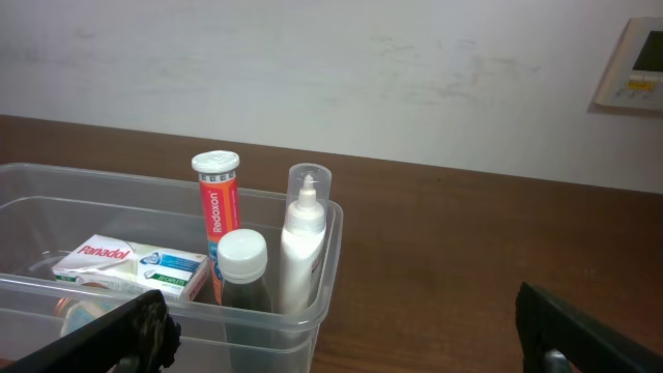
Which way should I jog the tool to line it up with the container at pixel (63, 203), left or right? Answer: I'm going with left.
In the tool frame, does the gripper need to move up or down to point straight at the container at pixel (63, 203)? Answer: Move the gripper down.
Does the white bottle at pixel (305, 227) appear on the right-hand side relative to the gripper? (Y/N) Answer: N
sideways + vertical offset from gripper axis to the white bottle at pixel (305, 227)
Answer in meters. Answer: It's 0.017 m left and 0.055 m down.
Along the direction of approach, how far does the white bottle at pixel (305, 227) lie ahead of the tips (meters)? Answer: Roughly 0.133 m.
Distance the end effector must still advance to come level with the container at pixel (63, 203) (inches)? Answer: About 8.4 in, forward only.
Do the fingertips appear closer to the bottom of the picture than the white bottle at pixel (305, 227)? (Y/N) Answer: Y.
